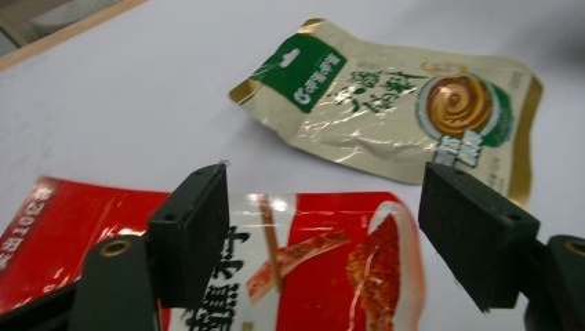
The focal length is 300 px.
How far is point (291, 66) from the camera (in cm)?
21.8
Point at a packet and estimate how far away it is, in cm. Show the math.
Location: (387, 108)
Edge pixels: (250, 76), (528, 136)
Size in pixels = sqrt((528 - 250)^2 + (136 - 76)^2) = 284 px
Physical size: about 17.7 cm
Distance from the camera = focal length * physical size / size in pixels = 300 * 17.7 / 284 = 18.7 cm
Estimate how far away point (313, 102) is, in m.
0.210
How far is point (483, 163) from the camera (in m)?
0.156
